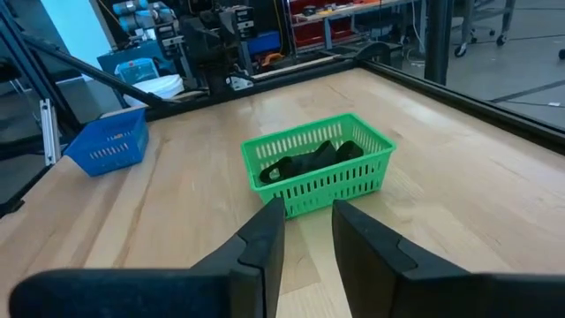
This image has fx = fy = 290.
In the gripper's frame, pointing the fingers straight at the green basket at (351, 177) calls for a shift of 59mm right and 64mm down.
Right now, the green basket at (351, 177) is 196mm from the gripper tips.
